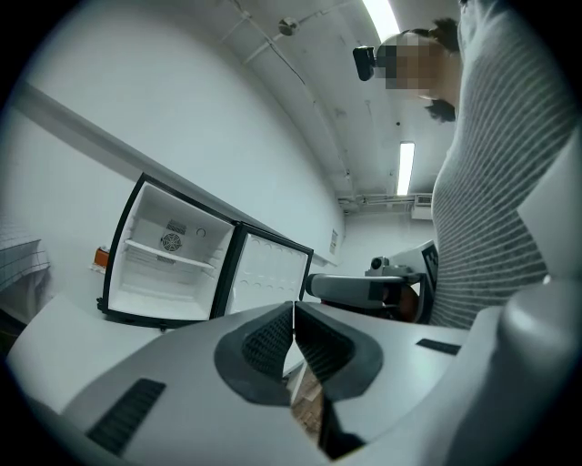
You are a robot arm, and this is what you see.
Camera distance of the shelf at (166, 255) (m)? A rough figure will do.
0.39 m
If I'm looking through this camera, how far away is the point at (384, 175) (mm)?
2394 mm
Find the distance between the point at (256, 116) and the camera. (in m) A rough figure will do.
1.22 m
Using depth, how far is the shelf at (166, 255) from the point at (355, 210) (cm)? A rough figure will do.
398 cm
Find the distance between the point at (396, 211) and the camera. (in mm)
3182 mm
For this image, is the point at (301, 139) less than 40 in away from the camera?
No
